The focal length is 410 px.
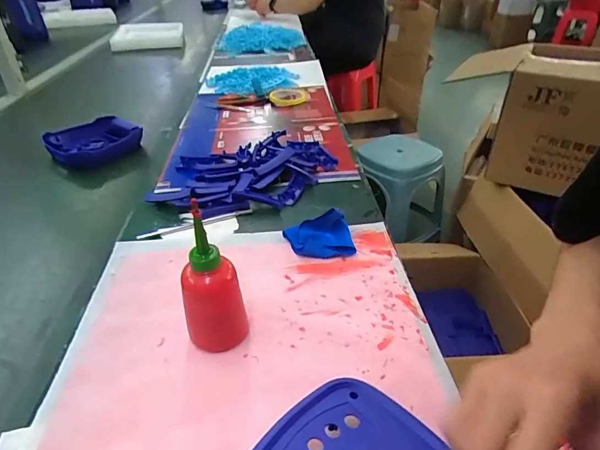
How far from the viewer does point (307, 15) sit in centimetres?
265.4

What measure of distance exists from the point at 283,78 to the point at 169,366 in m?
1.055

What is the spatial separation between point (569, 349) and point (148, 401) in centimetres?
36.0

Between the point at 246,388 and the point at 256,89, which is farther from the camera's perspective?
the point at 256,89

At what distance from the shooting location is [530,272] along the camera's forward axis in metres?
1.465

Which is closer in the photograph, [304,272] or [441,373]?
[441,373]

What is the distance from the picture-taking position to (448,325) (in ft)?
3.960

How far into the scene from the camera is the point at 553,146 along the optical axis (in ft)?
3.716

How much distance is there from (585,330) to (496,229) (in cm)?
128.5

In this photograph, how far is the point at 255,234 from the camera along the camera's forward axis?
62.9cm

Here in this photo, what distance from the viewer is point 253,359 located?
1.444 ft

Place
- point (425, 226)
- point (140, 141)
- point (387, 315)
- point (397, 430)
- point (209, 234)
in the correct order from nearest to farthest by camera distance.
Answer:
point (397, 430), point (387, 315), point (209, 234), point (140, 141), point (425, 226)

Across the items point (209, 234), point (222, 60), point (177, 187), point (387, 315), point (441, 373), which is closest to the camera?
point (441, 373)

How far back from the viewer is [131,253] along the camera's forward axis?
0.593 meters

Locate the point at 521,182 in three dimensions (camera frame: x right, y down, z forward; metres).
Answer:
(0.645, -0.123, 1.199)

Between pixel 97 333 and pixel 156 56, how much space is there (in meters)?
1.591

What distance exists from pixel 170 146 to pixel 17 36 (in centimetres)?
143.0

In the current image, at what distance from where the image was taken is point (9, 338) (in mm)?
477

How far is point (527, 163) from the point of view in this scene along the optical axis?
3.881 feet

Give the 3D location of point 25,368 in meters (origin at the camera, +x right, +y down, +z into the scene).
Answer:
(-0.300, 0.157, 0.449)

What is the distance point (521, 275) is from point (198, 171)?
1.237 meters

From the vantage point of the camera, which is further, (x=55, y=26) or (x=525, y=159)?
(x=55, y=26)

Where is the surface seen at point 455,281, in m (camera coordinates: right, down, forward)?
(0.480, 0.176, 1.267)
